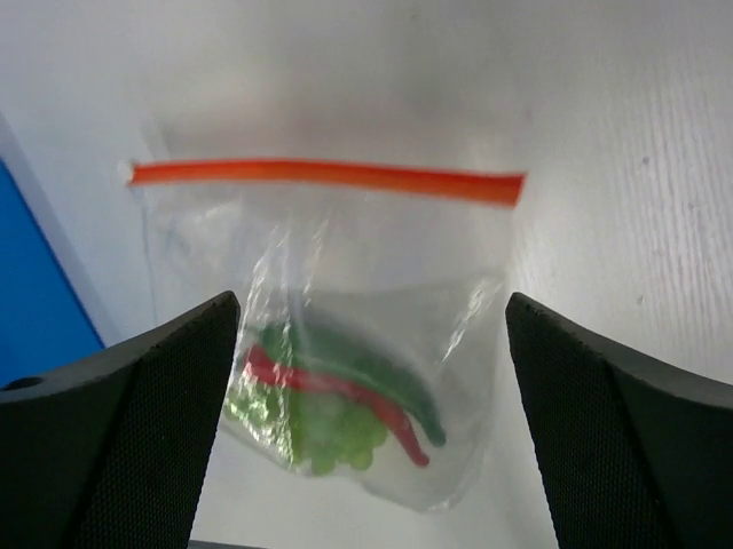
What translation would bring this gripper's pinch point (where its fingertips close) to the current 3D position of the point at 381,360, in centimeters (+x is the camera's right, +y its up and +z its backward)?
(0.9, -4.6, -18.6)

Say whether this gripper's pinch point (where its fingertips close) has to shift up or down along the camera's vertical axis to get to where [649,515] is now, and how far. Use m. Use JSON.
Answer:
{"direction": "down", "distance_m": 0.023}

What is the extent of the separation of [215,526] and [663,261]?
0.53 meters

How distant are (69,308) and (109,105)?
216 millimetres

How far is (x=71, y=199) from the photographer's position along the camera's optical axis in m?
0.40

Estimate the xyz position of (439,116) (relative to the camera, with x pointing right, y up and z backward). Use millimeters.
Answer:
(39, 93, -257)

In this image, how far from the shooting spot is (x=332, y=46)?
0.868ft

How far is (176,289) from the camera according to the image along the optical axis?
390 millimetres

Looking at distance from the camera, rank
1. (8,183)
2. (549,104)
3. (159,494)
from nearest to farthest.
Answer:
(159,494), (549,104), (8,183)

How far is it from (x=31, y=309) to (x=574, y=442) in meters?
0.48

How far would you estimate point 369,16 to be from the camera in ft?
0.82

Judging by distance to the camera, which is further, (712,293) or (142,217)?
(142,217)

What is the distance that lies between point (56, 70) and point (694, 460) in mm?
452

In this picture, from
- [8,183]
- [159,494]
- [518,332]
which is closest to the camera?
[159,494]

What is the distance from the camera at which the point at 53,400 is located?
0.07 metres

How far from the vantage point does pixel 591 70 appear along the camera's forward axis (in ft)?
0.73

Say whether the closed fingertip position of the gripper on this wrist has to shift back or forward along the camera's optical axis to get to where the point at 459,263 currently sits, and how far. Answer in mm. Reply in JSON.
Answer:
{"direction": "forward", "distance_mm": 136}

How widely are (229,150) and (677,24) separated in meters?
0.27

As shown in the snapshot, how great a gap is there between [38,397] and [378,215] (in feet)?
0.79

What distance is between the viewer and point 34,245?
16.69 inches

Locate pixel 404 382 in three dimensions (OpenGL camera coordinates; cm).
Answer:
(2.5, -7.9, -33.6)

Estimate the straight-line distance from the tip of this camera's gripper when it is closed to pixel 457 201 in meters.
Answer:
0.15

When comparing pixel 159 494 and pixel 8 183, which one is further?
pixel 8 183

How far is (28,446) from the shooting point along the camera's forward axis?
62mm

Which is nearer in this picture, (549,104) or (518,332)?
(518,332)

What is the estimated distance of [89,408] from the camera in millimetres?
75

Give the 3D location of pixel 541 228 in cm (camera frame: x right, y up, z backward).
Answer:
(9.8, 2.9, -26.0)
